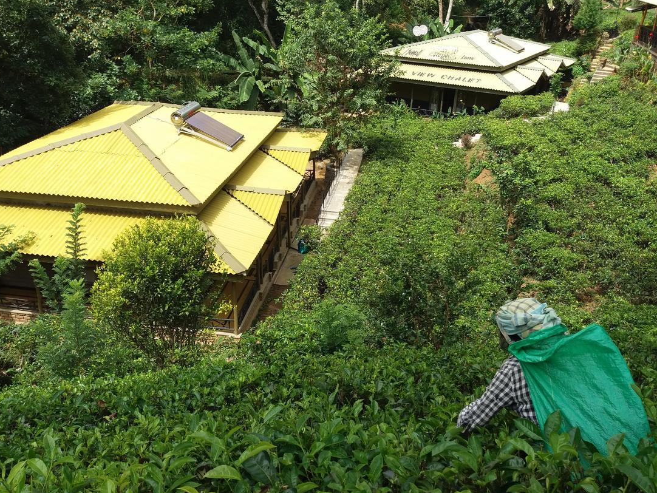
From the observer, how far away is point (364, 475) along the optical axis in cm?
281

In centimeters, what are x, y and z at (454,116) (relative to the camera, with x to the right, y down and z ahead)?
(598, -617, 2646)

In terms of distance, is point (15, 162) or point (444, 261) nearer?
point (444, 261)

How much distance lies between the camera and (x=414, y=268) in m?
7.96

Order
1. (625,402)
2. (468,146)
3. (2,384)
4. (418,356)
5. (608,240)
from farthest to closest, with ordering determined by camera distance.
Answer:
(468,146) → (608,240) → (2,384) → (418,356) → (625,402)

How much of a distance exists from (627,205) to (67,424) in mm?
13096

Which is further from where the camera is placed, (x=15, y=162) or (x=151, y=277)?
(x=15, y=162)

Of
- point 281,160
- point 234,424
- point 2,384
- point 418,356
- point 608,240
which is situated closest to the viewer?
point 234,424

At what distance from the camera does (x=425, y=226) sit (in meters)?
13.2

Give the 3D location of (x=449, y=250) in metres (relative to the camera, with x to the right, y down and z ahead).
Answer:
(2.07, 0.07, 9.50)

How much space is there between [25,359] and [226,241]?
4378 mm

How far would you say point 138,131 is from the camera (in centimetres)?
1461

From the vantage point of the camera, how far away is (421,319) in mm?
7913

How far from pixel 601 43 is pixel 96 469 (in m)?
38.9

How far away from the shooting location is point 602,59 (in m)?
31.3

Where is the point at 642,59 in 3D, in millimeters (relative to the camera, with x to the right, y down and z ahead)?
(13389, -7994, 23732)

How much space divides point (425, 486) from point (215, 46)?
29896 mm

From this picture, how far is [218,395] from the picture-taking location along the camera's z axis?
5.18 metres

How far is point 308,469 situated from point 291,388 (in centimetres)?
208

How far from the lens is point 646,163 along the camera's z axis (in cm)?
1612

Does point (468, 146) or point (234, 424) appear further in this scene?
point (468, 146)

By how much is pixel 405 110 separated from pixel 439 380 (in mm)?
23010

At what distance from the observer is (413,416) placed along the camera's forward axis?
3.60 metres
